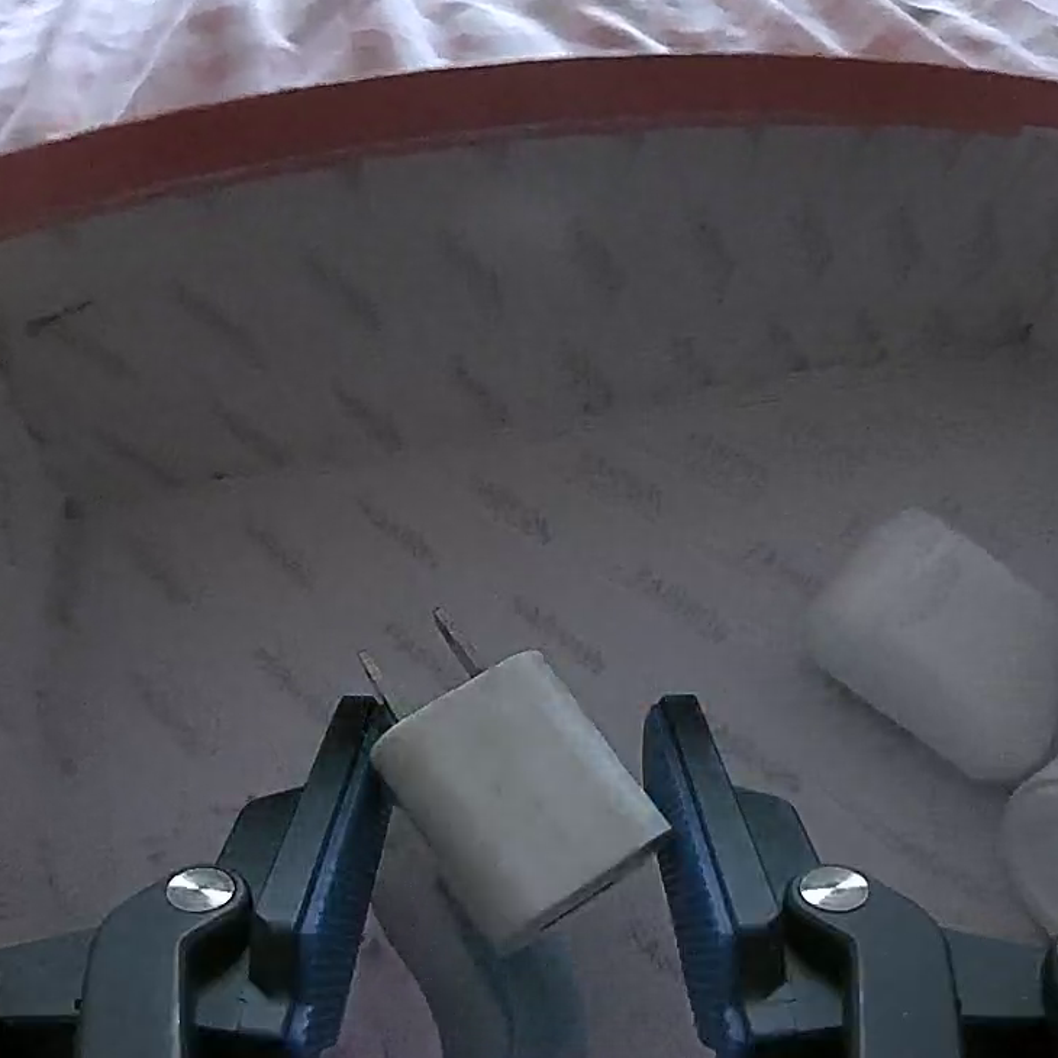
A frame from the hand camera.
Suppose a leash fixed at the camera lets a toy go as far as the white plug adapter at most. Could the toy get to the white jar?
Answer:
No
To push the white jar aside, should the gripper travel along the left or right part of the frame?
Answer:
Right
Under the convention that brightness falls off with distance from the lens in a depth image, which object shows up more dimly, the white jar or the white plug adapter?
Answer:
The white jar
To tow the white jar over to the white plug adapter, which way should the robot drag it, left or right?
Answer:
Left
